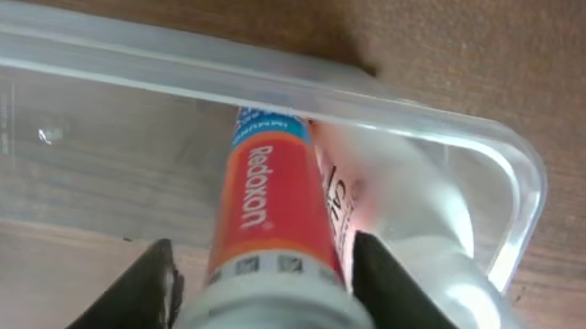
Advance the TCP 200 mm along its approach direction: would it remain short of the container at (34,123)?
no
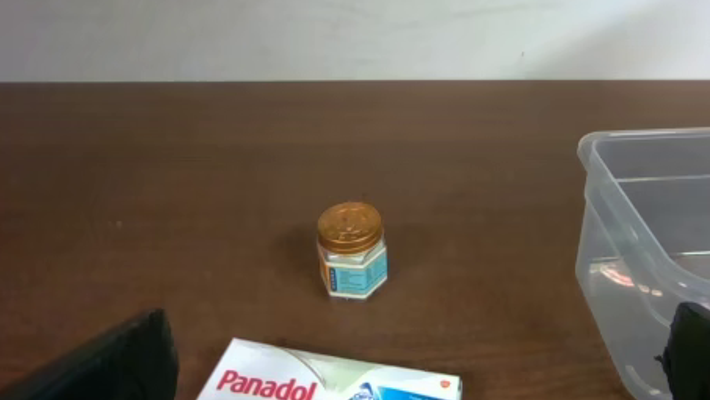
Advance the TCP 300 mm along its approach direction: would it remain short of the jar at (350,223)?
no
